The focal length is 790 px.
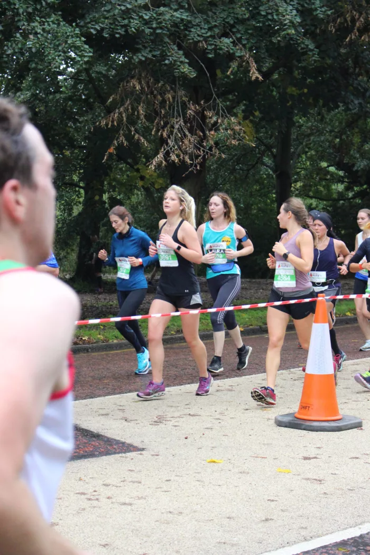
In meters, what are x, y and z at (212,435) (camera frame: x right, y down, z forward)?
(0.22, 1.25, 6.27)

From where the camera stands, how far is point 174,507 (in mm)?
4480

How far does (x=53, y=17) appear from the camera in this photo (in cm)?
1246

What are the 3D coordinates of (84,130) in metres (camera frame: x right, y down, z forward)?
(-2.51, -3.68, 19.81)

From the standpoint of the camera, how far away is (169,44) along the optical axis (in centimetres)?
1339

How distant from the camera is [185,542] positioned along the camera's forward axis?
12.8 ft

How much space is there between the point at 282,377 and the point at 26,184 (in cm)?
824

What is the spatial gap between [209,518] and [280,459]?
1.36m

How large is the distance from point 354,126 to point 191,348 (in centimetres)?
1834

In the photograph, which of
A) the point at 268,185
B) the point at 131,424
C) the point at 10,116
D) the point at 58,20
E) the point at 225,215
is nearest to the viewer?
the point at 10,116

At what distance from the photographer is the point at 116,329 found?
14328 mm

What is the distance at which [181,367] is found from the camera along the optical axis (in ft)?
33.7

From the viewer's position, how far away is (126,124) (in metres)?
14.5

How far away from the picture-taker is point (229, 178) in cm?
2761

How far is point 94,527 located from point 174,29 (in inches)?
433

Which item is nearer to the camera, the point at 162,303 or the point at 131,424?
the point at 131,424

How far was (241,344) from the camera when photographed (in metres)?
9.88

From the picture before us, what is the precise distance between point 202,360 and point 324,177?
25234mm

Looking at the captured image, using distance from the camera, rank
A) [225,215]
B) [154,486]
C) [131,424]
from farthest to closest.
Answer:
[225,215] > [131,424] > [154,486]

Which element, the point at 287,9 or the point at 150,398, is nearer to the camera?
the point at 150,398

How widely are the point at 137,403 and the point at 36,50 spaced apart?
22.9ft

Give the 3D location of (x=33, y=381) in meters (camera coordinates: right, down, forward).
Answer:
(-0.19, 0.13, 0.97)

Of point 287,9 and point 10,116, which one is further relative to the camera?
point 287,9
